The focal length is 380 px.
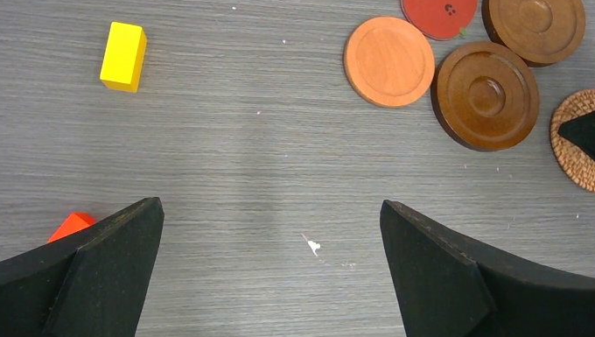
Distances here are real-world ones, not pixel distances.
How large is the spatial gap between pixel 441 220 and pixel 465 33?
0.190 m

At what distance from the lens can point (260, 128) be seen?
1.106 ft

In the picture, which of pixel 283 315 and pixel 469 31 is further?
pixel 469 31

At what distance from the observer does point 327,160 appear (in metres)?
0.346

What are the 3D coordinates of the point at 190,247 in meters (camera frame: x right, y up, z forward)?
(-0.090, -0.066, 0.315)

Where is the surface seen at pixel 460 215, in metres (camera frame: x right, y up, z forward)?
(0.153, -0.044, 0.364)

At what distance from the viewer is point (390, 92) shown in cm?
35.9

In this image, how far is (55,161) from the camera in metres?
0.301

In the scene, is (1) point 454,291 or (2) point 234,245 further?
(2) point 234,245

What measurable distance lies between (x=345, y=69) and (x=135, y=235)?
0.283m

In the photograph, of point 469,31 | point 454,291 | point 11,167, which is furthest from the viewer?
point 469,31

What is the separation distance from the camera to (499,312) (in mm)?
74

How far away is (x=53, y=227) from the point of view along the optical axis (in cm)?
29.6

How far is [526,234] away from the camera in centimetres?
37.5

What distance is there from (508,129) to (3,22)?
1.543 feet

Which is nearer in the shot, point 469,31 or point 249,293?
point 249,293

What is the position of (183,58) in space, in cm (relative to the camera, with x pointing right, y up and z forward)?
(-10.2, 9.9, 33.1)

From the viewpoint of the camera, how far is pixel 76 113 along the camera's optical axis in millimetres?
308

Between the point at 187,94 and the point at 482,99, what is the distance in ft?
0.926

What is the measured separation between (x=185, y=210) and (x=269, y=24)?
186mm

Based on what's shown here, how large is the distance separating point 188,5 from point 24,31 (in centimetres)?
14.2

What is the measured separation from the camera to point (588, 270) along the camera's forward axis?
1.258 ft

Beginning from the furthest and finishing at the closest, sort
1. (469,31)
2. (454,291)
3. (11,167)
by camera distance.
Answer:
(469,31) → (11,167) → (454,291)
